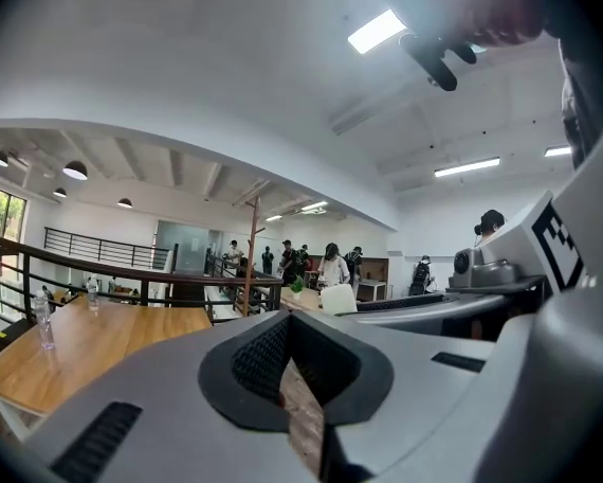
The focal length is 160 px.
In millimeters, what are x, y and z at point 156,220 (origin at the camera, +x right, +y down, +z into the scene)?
(-4991, -651, 4257)

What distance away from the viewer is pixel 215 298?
355.4 cm

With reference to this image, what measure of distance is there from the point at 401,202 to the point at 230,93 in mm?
4261

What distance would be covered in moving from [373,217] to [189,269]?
6.42 metres

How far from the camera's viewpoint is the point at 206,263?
18.946 ft

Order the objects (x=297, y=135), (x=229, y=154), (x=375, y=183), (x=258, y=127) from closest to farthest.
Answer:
(x=229, y=154) < (x=258, y=127) < (x=297, y=135) < (x=375, y=183)

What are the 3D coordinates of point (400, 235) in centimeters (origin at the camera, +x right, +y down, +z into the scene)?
(249.5, -12.4, 371.0)

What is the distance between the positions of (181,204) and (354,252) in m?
5.91

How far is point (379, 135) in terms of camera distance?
229.4cm

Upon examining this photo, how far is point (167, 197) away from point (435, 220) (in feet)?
26.41

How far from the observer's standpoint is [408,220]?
11.828ft

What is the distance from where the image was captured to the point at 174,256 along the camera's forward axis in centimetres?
470.1

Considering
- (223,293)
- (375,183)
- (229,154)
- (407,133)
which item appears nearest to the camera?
(229,154)

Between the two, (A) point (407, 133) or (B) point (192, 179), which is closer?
(A) point (407, 133)

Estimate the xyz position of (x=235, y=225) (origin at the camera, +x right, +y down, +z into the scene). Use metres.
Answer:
(-2.654, -0.646, 6.076)

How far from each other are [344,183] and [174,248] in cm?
593.9

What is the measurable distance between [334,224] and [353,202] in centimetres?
283.3

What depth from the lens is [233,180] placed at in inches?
176.12

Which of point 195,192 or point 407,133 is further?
point 195,192

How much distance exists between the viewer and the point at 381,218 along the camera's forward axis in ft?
9.97

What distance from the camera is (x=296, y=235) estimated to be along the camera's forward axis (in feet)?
20.17

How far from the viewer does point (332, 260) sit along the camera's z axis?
88.28 inches

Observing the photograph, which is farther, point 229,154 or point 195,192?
point 195,192
